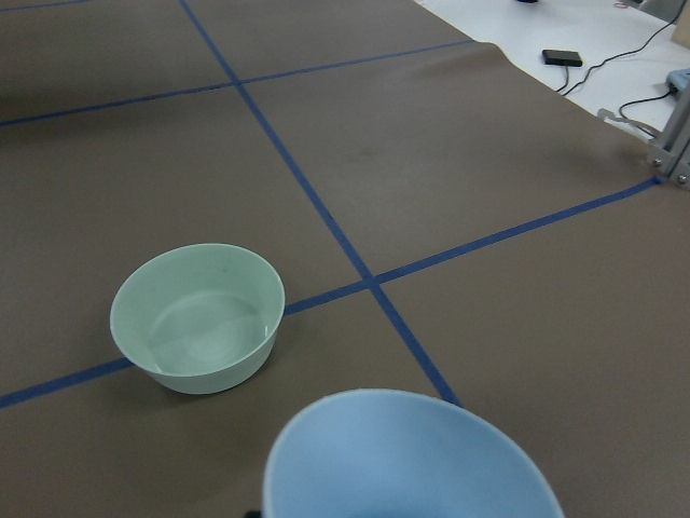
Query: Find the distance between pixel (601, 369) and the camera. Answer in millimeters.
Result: roughly 372 millimeters
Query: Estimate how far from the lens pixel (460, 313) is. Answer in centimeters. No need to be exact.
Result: roughly 41 centimeters
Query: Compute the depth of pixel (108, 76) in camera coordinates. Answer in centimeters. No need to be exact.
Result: roughly 68 centimeters
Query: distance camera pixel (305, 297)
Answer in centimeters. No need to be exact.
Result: roughly 42 centimeters
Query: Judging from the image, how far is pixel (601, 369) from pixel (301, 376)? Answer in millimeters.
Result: roughly 224 millimeters
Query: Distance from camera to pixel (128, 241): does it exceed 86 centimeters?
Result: nope
